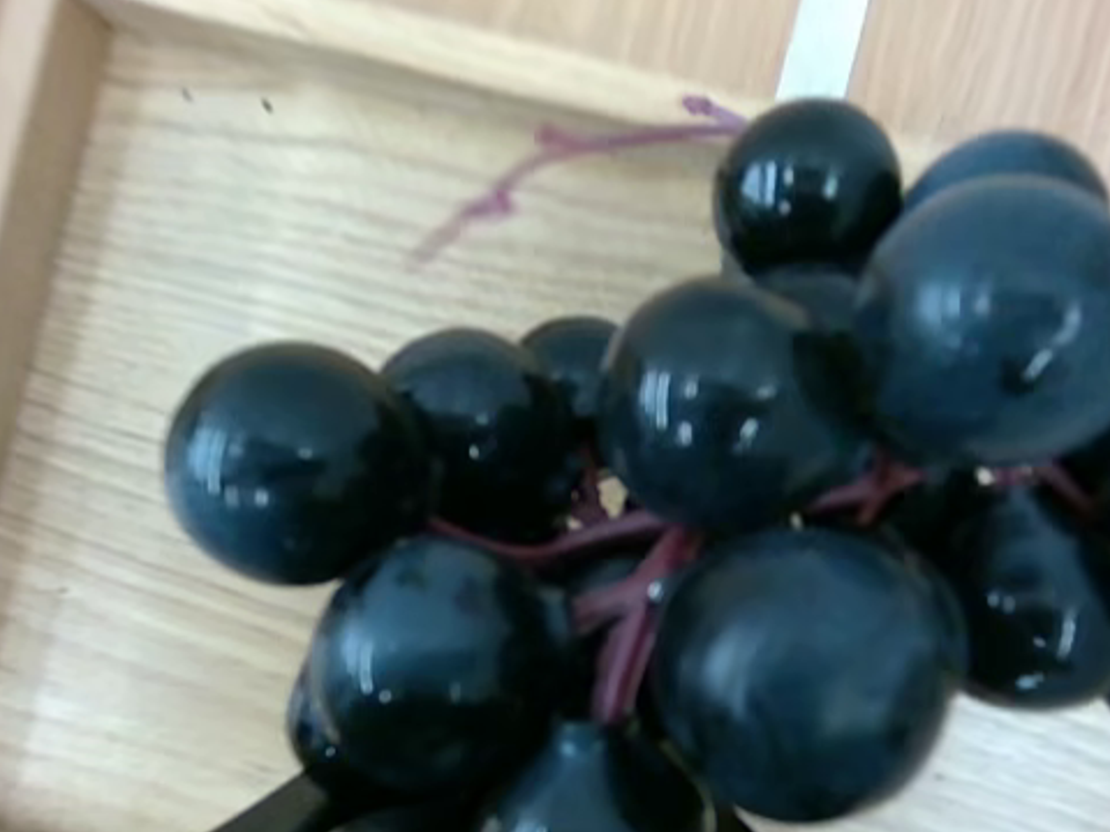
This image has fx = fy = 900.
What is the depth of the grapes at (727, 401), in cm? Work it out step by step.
True span ~ 2.2 cm
Edges: (607, 459), (826, 355)
Span in pixels = sqrt((826 - 607)**2 + (459 - 355)**2) = 242 px
Depth = focal length * true span / span in pixels = 900 * 2.2 / 242 = 8.2 cm
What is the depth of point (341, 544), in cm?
8.4
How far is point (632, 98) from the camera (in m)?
0.14
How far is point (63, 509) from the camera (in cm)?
16.1
